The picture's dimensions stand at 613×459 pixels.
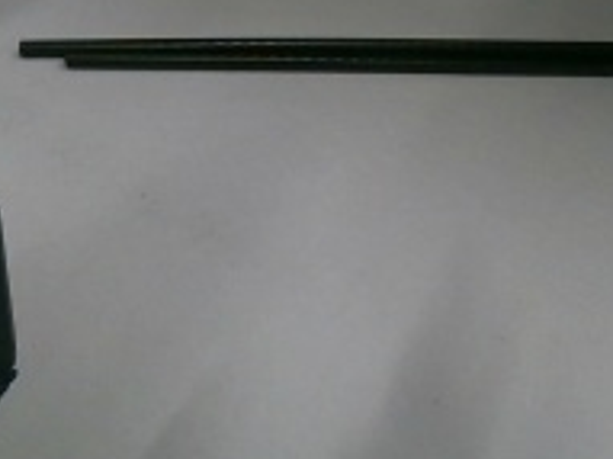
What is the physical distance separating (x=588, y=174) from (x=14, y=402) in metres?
0.159

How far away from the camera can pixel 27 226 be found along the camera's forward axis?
157mm

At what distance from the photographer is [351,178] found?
0.603ft

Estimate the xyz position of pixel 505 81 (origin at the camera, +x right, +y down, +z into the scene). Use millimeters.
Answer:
(63, -47, 220)

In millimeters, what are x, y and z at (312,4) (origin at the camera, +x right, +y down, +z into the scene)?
(2, -74, 226)

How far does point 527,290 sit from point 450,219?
0.026 m

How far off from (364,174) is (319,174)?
0.012 m

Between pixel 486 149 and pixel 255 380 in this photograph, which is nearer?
pixel 255 380

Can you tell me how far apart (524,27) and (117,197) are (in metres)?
0.155

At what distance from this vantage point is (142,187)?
0.556 feet

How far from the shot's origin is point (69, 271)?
15.2 cm

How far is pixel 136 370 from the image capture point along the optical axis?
0.142 meters

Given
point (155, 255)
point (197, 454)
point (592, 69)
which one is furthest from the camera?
point (592, 69)

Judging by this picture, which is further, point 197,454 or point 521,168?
point 521,168

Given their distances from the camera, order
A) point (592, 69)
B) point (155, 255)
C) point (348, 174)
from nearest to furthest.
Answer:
point (155, 255)
point (348, 174)
point (592, 69)

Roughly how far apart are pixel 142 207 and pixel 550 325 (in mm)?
100

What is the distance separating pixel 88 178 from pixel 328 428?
0.082 metres

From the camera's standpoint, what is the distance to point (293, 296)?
0.522 feet

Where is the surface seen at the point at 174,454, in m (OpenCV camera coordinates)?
(-0.025, 0.042, 0.134)

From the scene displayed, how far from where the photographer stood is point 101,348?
0.143 metres

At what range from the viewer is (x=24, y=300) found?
14.6 cm

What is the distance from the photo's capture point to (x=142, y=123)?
0.182 metres

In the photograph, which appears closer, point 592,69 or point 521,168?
point 521,168
